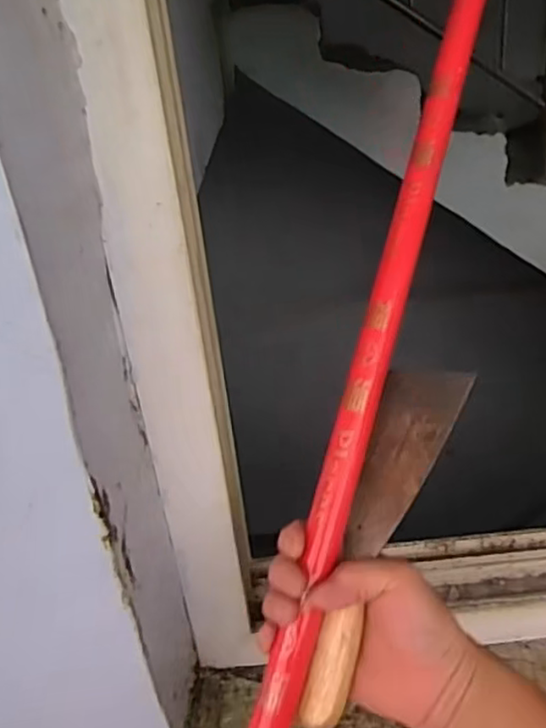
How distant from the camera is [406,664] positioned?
1.186ft

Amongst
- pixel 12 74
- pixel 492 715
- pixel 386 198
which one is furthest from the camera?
pixel 386 198

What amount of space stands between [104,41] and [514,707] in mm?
396

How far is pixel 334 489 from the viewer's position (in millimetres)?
384

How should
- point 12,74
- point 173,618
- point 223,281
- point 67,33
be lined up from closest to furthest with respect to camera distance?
point 12,74, point 67,33, point 173,618, point 223,281

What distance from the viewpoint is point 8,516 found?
141.4cm

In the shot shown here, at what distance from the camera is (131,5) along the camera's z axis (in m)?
0.300

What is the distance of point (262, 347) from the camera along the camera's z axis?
237.8 centimetres

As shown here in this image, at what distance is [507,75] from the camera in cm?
183.7

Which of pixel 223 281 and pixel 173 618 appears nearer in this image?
pixel 173 618

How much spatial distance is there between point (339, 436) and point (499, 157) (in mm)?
1740

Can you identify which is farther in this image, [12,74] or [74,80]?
[74,80]

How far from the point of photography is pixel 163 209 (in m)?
0.346

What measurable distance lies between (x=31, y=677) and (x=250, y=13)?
1.736m

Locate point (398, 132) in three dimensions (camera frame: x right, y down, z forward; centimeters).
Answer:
(37.2, -68.7, 187.7)

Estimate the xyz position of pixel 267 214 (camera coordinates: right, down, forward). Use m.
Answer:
(-0.020, -0.499, 2.133)

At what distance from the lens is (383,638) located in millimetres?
368

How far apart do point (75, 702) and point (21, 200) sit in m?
1.701

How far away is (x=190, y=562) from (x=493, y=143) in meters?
1.738

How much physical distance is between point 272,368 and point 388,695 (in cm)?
205.3

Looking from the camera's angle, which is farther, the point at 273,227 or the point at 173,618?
the point at 273,227

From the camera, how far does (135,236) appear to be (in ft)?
1.162

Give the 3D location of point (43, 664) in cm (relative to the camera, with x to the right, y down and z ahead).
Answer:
(-54.2, 70.8, 156.3)
